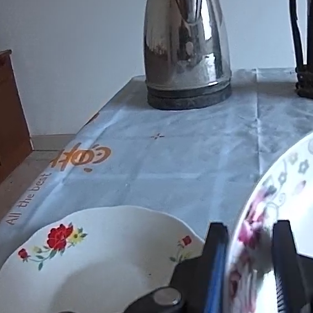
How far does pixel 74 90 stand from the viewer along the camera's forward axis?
217.7 cm

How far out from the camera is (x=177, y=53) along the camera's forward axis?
54.3 cm

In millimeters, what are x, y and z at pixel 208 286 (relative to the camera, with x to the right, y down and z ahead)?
(13, 35, 85)

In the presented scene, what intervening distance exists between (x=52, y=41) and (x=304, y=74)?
1.887 meters

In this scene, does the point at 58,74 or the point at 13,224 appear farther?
the point at 58,74

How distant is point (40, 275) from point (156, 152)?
23.6 centimetres

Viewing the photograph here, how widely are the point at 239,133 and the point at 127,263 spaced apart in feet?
0.850

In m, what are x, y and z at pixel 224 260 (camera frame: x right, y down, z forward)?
(0.021, 0.034, 0.103)

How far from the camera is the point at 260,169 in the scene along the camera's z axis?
0.365m

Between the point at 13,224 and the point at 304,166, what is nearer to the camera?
the point at 304,166

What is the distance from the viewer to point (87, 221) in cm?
29.8

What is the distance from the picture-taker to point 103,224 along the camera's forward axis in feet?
0.968

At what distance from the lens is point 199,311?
0.249ft

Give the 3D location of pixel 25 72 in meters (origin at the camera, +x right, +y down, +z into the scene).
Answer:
(-0.957, -0.568, 2.227)

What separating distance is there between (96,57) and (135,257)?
1894mm

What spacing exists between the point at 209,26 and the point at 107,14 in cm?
150.1

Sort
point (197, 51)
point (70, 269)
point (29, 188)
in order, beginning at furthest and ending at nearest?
point (197, 51)
point (29, 188)
point (70, 269)

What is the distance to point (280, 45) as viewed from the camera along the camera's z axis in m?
1.638

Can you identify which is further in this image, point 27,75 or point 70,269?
point 27,75

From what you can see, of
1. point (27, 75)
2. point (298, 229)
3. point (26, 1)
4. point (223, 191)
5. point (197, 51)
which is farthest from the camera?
point (27, 75)

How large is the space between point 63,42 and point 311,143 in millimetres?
2134

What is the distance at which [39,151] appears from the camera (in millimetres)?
2483

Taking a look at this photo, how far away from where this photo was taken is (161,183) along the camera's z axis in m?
0.380
